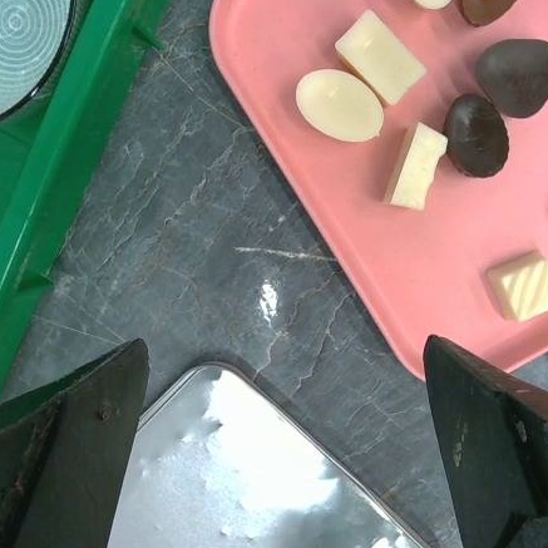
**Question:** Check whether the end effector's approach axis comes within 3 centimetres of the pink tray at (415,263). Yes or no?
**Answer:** no

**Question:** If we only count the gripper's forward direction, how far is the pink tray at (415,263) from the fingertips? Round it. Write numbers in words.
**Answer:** eight centimetres

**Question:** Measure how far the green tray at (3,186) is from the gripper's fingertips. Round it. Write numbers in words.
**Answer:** eighteen centimetres

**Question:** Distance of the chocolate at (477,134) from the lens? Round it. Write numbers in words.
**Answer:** twenty-one centimetres

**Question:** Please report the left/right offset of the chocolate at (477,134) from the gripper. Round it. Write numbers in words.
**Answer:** right by eight centimetres

